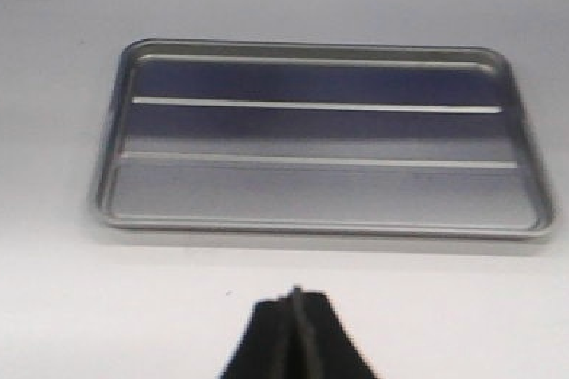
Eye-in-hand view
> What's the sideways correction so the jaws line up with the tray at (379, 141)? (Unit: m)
0.051 metres right.
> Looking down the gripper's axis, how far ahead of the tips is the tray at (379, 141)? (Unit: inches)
Roughly 11.1 inches.
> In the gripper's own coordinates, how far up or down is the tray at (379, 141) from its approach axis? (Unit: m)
0.063 metres down.
